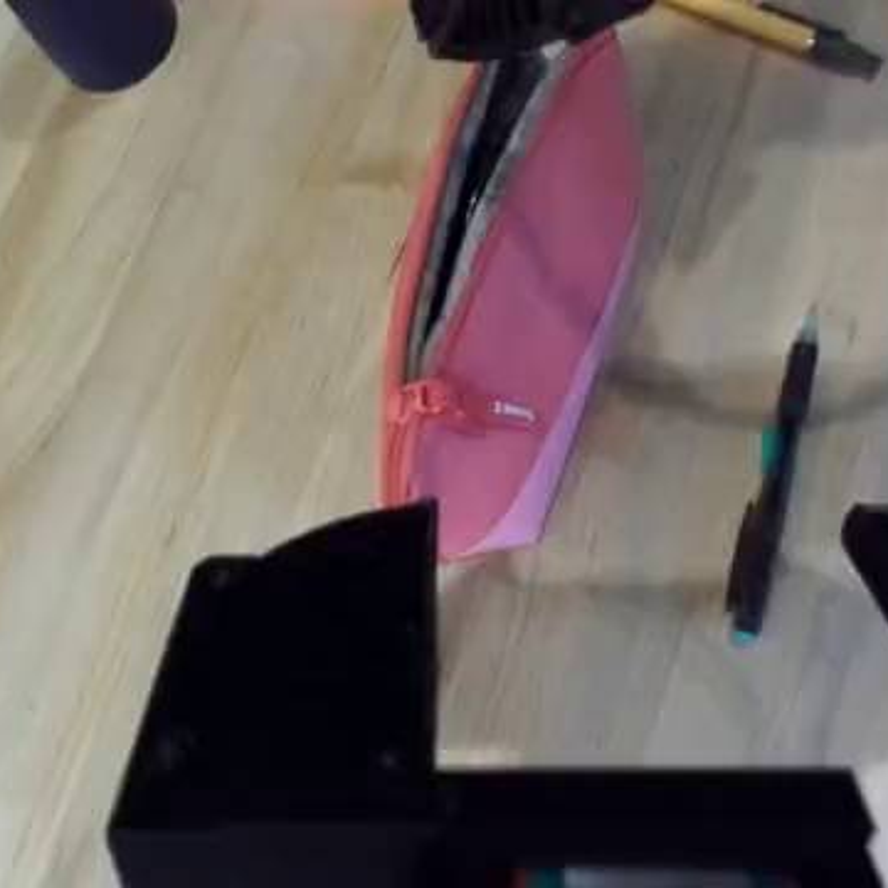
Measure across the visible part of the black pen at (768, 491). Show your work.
Actual size: about 14.5 cm
Endpoints: (736, 645), (804, 321)
Apparent size = sqrt((804 - 736)^2 + (645 - 321)^2) = 331 px
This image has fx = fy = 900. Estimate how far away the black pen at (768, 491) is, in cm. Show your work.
Depth = focal length * actual size / apparent size = 900 * 14.5 / 331 = 39.4 cm
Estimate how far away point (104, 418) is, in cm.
45.5
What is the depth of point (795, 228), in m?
0.410
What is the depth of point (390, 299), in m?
0.440
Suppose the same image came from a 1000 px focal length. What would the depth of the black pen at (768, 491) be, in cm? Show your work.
Depth = focal length * actual size / apparent size = 1000 * 14.5 / 331 = 43.8 cm
